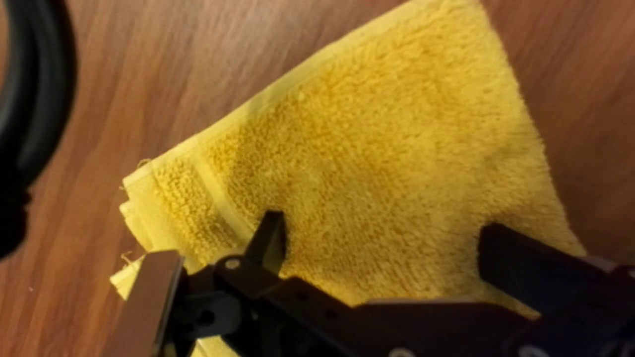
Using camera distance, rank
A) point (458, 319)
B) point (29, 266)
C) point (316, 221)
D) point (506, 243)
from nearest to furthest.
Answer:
point (458, 319) → point (506, 243) → point (316, 221) → point (29, 266)

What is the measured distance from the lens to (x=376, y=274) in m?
0.155

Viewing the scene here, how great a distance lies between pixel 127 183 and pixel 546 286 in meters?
0.169

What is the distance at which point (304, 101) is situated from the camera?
14.6cm

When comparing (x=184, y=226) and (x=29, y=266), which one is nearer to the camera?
(x=184, y=226)

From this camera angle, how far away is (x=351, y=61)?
5.50 inches

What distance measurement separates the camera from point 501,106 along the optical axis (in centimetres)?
13.9

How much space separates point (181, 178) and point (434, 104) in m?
0.110

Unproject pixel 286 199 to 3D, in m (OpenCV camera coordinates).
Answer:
(-0.014, 0.008, 0.156)

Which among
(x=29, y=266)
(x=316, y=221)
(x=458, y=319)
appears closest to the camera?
(x=458, y=319)

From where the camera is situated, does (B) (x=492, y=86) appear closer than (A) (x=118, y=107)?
Yes

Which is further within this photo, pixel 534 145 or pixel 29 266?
pixel 29 266

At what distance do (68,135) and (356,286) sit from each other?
0.481 feet

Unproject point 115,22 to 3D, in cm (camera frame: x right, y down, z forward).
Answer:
(-8.4, -6.5, 15.0)

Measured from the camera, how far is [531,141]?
0.461 feet

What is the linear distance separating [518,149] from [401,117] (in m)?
0.047

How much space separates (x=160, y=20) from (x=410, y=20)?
9.9 centimetres

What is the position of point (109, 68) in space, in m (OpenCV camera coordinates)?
(-0.091, -0.048, 0.157)

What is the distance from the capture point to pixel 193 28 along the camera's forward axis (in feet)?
0.481

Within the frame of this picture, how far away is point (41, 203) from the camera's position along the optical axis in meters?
0.178

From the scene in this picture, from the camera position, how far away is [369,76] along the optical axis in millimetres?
140

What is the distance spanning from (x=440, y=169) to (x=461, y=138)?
0.047ft

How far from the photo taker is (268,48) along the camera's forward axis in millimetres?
145
